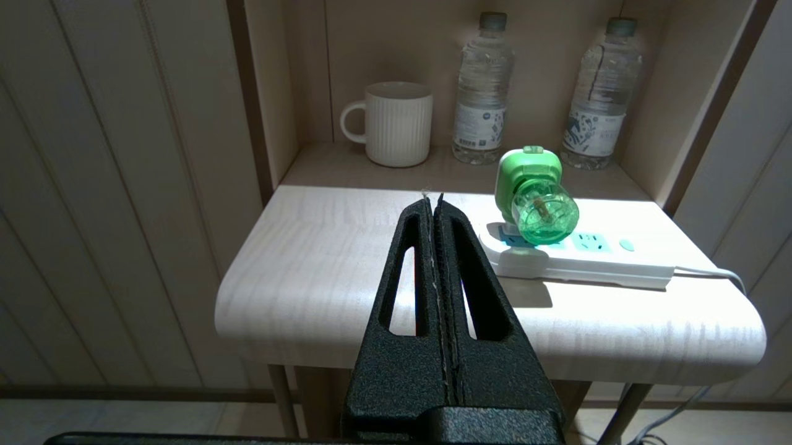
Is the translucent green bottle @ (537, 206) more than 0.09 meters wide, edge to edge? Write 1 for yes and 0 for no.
0
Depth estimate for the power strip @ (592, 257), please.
Roughly 34.6 centimeters from the viewpoint.
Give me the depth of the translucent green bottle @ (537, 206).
30.2 centimeters, roughly.
